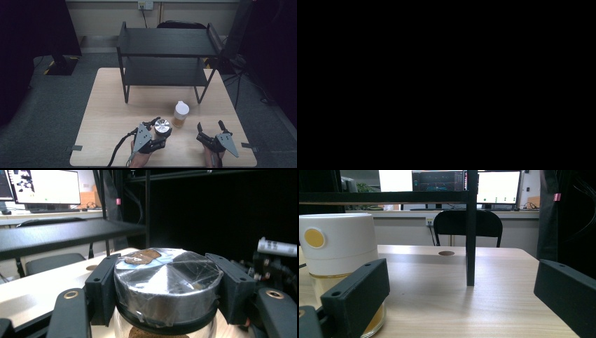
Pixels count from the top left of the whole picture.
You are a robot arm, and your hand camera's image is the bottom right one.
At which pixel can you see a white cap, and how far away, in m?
(339,250), 0.146 m

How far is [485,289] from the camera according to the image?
296 mm

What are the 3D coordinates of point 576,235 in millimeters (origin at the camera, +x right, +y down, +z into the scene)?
(953, -136, 1113)

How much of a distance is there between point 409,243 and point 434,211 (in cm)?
43.4

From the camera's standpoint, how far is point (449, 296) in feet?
0.896

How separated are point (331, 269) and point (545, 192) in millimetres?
1479

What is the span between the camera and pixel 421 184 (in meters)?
1.840

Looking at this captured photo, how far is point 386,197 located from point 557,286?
0.259 metres

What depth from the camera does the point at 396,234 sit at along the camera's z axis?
1.650m

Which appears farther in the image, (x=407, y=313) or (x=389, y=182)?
(x=389, y=182)

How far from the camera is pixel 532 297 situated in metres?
0.269

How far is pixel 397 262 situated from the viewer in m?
0.444

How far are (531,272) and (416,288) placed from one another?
28.1cm

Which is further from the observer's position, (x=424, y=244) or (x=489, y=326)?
(x=424, y=244)

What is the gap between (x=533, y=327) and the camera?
0.200 m

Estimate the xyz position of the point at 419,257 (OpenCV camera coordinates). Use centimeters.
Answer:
(-8.8, 1.2, 48.0)

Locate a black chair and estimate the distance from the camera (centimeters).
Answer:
(451,223), 100.0 centimeters

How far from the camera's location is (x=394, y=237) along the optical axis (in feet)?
5.460

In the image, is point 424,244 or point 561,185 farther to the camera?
point 424,244
